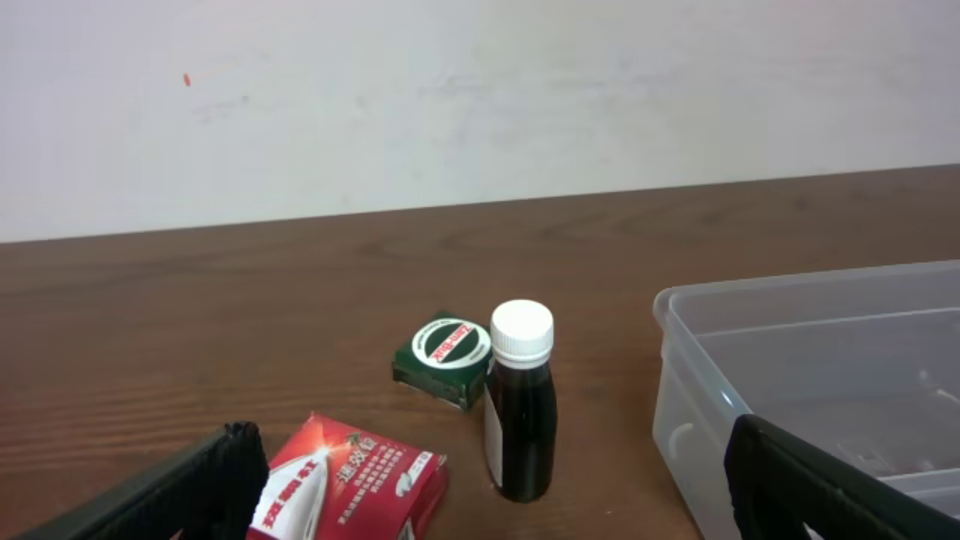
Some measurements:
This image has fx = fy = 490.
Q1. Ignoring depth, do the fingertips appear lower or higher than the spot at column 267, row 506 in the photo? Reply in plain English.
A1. The fingertips are higher in the photo.

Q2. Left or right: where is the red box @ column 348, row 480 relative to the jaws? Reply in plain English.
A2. From what I can see, left.

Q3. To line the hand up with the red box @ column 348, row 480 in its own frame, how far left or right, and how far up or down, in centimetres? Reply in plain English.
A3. It's 6.7 cm left and 13.0 cm down in the gripper's frame.

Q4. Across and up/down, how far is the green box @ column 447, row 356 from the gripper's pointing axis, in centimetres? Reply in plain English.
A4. Go 2.5 cm left and 13.0 cm down.

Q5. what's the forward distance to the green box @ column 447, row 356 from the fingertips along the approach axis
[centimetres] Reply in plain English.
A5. 20.7 cm from the fingertips.

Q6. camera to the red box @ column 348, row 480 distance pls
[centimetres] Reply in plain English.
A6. Depth: 24.4 cm.

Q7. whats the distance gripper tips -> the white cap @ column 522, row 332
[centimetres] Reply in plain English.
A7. 12.9 cm, roughly.

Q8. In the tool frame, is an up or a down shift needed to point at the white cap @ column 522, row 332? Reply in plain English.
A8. It's down in the gripper's frame.

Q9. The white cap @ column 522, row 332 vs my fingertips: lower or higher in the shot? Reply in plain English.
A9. The white cap @ column 522, row 332 is higher in the shot.

